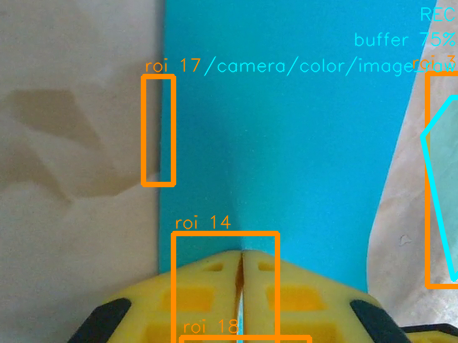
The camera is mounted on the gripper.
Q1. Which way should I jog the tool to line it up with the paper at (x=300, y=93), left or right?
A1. Right.

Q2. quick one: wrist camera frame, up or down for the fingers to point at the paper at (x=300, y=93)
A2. Up.

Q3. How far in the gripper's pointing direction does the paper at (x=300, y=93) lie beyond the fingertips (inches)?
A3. Roughly 0.5 inches.

